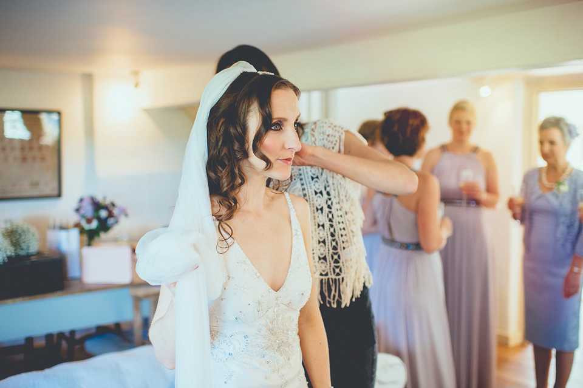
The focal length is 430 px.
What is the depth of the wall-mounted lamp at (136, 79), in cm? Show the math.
Opposite edges: (135, 70), (135, 88)
Real size: about 19.0 cm
Apparent size = 88 - 70 = 18 px
Distance from the camera = focal length * real size / apparent size = 430 * 19.0 / 18 = 453.9 cm
